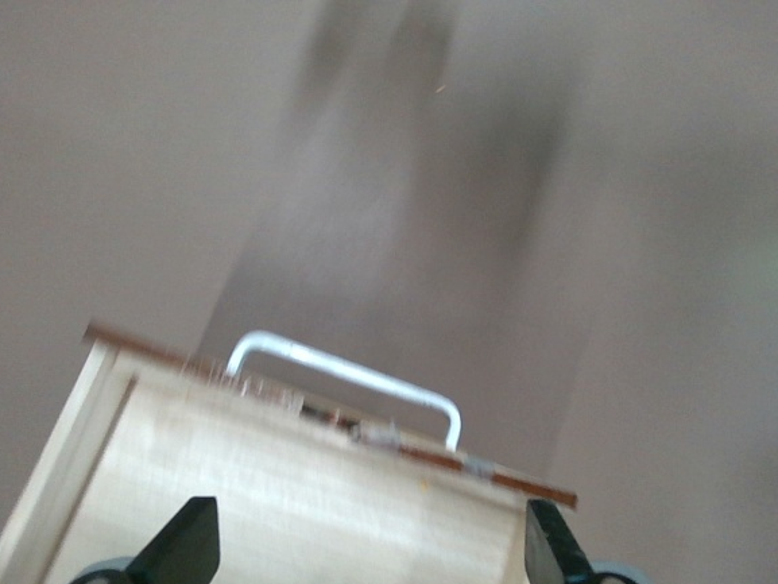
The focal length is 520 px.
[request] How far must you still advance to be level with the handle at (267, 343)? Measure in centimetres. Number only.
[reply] 33.5
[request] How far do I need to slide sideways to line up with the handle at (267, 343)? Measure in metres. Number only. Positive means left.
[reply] 0.120
